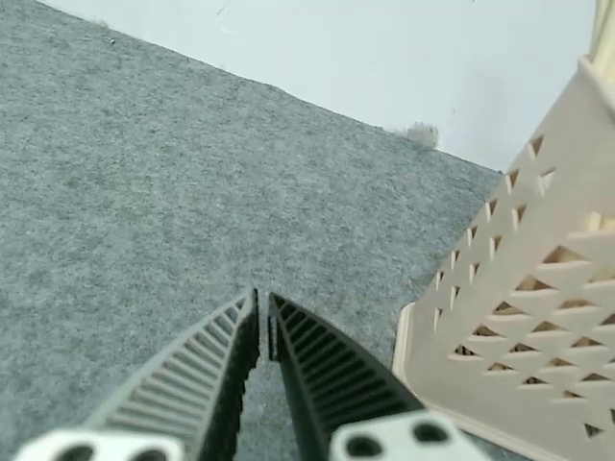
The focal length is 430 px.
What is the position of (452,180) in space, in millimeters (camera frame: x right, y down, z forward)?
(131, -46, 391)

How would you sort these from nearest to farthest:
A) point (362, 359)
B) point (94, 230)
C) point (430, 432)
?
point (430, 432)
point (362, 359)
point (94, 230)

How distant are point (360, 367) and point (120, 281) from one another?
178 mm

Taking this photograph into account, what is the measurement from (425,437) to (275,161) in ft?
0.938

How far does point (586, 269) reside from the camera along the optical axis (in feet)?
0.496

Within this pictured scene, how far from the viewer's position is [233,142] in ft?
1.129

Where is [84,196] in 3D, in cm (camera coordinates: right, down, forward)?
(-13.6, -2.1, 26.7)

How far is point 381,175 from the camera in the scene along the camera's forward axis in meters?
0.366

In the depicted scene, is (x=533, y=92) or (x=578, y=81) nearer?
(x=578, y=81)

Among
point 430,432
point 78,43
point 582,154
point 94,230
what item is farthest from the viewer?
point 78,43

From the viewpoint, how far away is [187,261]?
253 mm

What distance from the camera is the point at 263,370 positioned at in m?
0.217

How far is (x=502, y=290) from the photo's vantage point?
0.171 m

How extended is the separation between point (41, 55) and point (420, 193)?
33.4 centimetres

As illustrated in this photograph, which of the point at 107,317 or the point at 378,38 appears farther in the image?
the point at 378,38

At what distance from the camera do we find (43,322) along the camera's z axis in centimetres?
20.7

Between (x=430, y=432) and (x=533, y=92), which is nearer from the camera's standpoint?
(x=430, y=432)

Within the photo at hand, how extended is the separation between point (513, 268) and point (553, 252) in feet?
0.050

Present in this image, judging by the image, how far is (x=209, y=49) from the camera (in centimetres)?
40.7

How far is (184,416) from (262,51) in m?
0.374

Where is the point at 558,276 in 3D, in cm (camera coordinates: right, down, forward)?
(9.1, 1.6, 15.7)

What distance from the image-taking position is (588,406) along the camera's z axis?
0.190 m

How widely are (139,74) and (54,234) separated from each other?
0.629 feet
